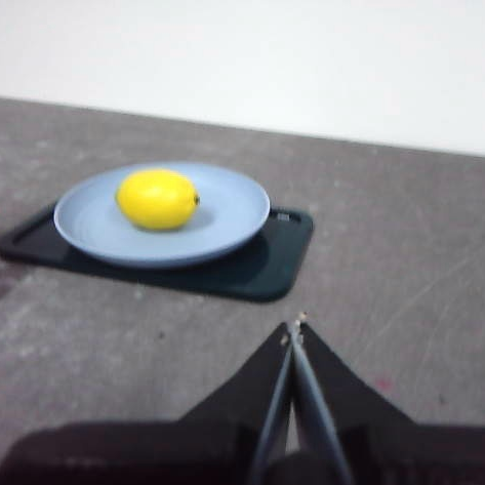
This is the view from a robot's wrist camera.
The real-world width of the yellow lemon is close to 2.9 inches.
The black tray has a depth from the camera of 16.0 inches.
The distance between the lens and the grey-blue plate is 18.4 inches.
